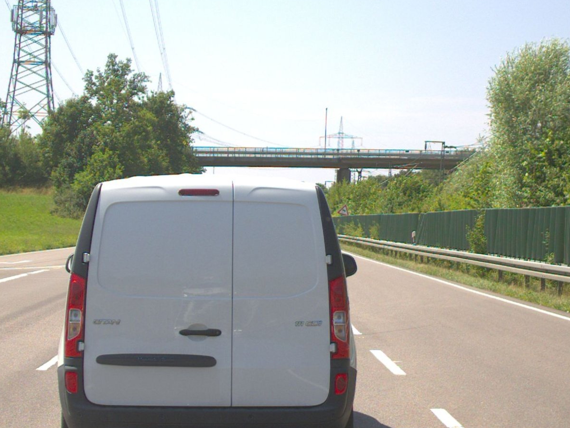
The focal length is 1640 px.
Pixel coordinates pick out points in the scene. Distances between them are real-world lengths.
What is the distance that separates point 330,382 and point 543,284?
29519 millimetres

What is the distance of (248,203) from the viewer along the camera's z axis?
9.22 meters

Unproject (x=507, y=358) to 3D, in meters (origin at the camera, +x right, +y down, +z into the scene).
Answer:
(2.51, 1.61, 18.44)

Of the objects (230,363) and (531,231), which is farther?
(531,231)

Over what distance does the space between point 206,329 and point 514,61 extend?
4510 cm

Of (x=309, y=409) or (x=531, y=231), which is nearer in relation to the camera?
(x=309, y=409)

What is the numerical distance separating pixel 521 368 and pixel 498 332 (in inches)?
230

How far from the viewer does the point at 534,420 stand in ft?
41.2

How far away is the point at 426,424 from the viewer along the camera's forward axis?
12189 mm

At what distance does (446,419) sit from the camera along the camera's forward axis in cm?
1255

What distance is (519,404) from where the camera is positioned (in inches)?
540

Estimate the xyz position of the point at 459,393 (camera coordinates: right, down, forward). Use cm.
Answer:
(154, 157, 1441)

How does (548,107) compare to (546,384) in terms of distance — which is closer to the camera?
(546,384)

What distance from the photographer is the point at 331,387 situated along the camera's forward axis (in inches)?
360

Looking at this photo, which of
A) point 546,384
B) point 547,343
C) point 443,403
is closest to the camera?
point 443,403

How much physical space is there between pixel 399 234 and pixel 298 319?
218 ft

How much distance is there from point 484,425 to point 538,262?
24508mm

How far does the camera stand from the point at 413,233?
67.8 meters

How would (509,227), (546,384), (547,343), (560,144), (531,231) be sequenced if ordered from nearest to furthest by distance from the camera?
1. (546,384)
2. (547,343)
3. (531,231)
4. (509,227)
5. (560,144)

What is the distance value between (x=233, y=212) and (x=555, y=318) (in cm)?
1775

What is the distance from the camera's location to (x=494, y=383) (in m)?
15.5

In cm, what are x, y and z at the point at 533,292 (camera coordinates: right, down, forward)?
(519, 164, 3414)

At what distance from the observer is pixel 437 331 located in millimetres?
22539
